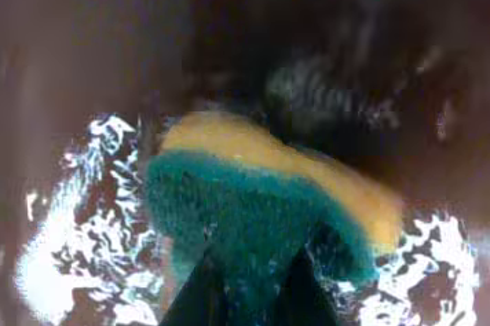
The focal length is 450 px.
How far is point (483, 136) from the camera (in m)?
0.10
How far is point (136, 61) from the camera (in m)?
0.10
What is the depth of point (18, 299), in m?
0.11
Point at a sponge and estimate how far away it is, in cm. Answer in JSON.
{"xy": [252, 198], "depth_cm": 8.3}
